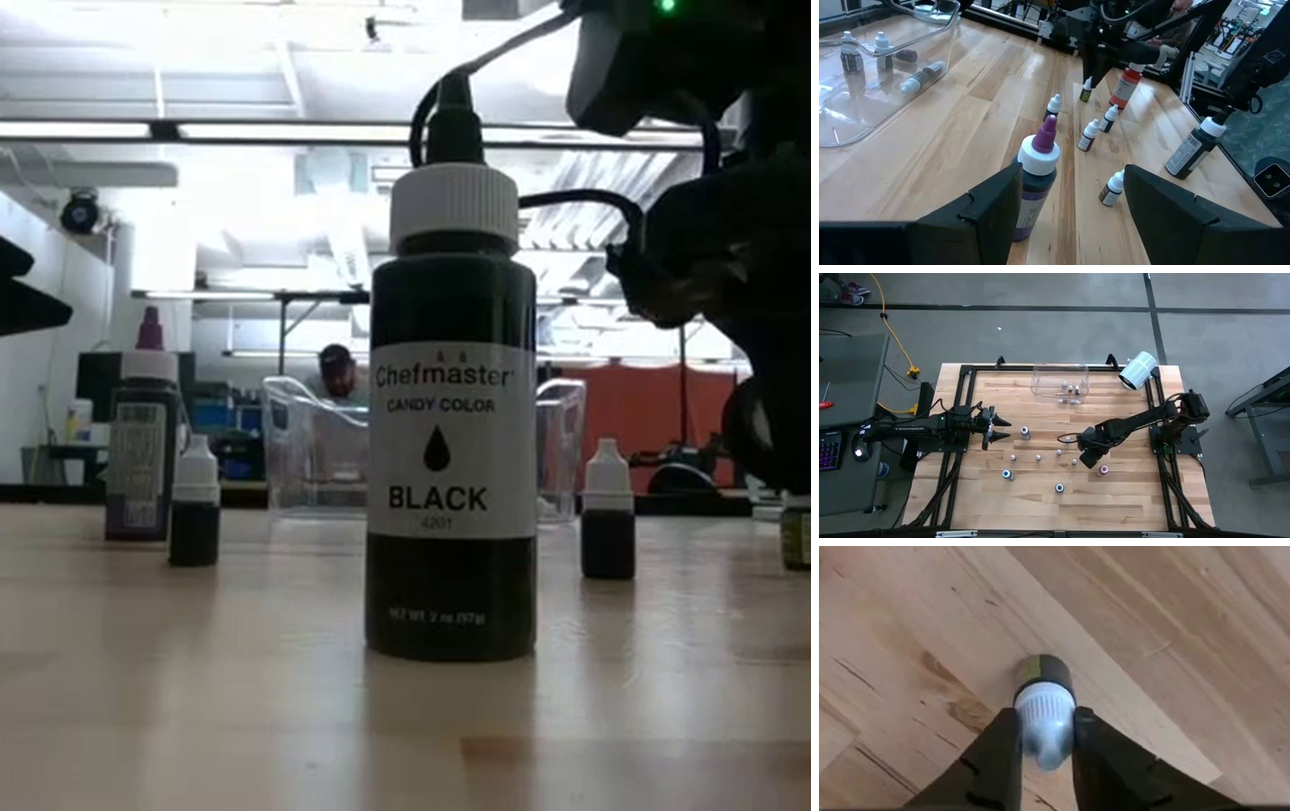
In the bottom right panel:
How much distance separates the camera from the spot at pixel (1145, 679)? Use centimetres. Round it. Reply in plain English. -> Measured from the camera, the spot at pixel (1145, 679) is 14 centimetres away.
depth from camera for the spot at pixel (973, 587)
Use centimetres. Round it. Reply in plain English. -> The camera sees the spot at pixel (973, 587) at a depth of 12 centimetres.
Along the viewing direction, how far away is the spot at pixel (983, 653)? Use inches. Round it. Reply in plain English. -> The estimated depth of the spot at pixel (983, 653) from the camera is 5 inches.
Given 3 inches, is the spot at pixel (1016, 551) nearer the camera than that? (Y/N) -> N
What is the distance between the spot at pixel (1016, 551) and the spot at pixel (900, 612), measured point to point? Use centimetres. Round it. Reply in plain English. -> Straight-line distance, the spot at pixel (1016, 551) to the spot at pixel (900, 612): 4 centimetres.
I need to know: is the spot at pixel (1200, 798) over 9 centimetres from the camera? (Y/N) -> N
